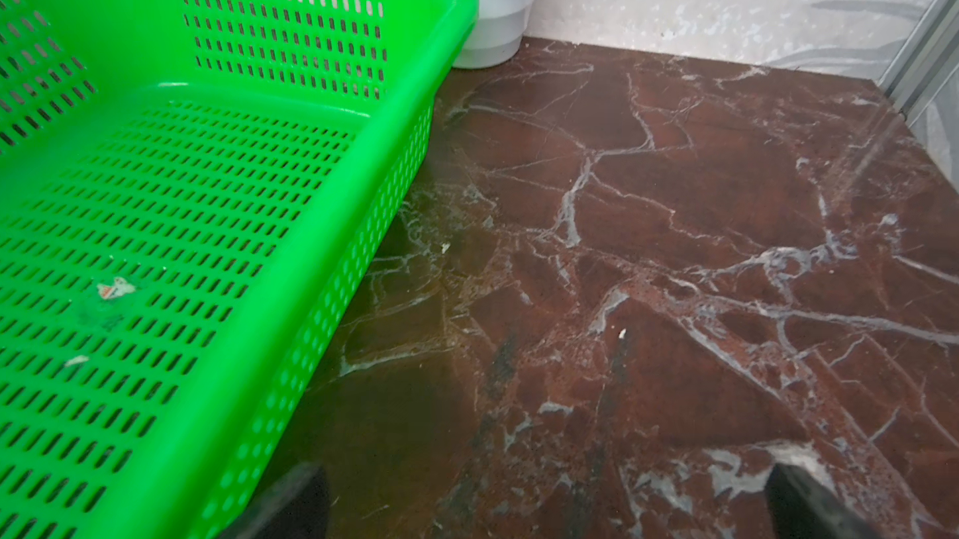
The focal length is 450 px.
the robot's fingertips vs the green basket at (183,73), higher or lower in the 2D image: Lower.
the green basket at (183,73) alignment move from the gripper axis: 242 millimeters to the left; 42 millimeters up.
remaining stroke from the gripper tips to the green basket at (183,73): 246 millimeters.
